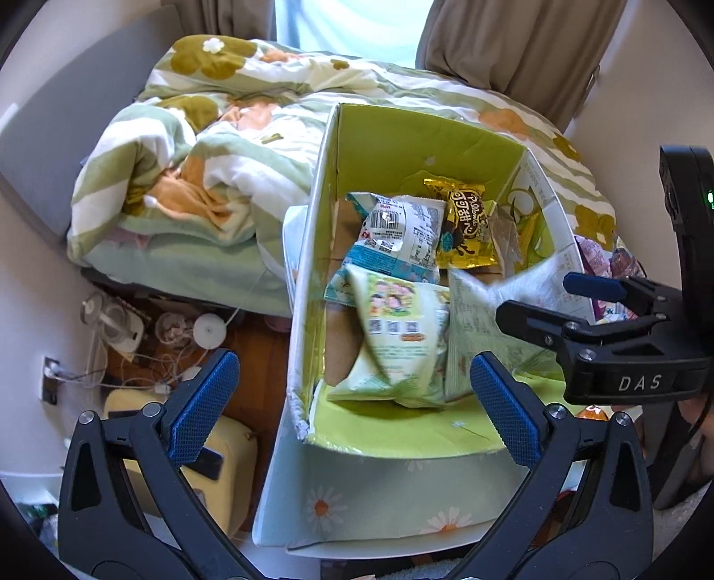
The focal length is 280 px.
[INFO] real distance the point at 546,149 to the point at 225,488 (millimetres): 1650
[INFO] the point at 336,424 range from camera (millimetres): 180
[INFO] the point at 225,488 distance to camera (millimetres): 473
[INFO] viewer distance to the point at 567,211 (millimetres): 762
